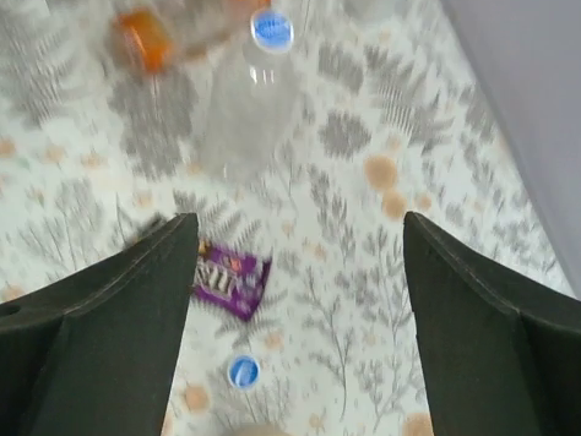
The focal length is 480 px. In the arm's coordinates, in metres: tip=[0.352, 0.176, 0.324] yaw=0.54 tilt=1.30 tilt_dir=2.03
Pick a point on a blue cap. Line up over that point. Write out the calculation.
Blue cap: at (270, 30)
Spot straight below the gripper: (205, 324)
Error right in the image ~ 0.008 m
Error up in the image ~ 0.162 m
Image right, in the arm's axes = (cos(yaw), sin(yaw)) = (cos(0.54), sin(0.54)) = (0.858, 0.514)
Image up, in the arm's axes = (-sin(yaw), cos(yaw)) = (-0.514, 0.858)
Move = error right * image right + error up * image up = 0.008 * (0.858, 0.514) + 0.162 * (-0.514, 0.858) = (-0.076, 0.143) m
Target = tip + move = (0.352, 0.176) + (-0.076, 0.143) = (0.276, 0.319) m
Length of the move = sqrt((-0.076)**2 + 0.143**2) = 0.162 m
Lined up to begin with (within 0.02 m)? 0.162 >= 0.02, so no
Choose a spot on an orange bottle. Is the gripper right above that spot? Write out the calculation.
Orange bottle: at (188, 23)
Spot straight below the gripper: (205, 324)
Error right in the image ~ -0.047 m
Error up in the image ~ 0.288 m
Image right, in the arm's axes = (cos(yaw), sin(yaw)) = (cos(0.54), sin(0.54)) = (0.858, 0.514)
Image up, in the arm's axes = (-sin(yaw), cos(yaw)) = (-0.514, 0.858)
Move = error right * image right + error up * image up = -0.047 * (0.858, 0.514) + 0.288 * (-0.514, 0.858) = (-0.188, 0.223) m
Target = tip + move = (0.352, 0.176) + (-0.188, 0.223) = (0.164, 0.399) m
Length of the move = sqrt((-0.188)**2 + 0.223**2) = 0.292 m
Lined up (within 0.02 m)? 0.292 >= 0.02, so no
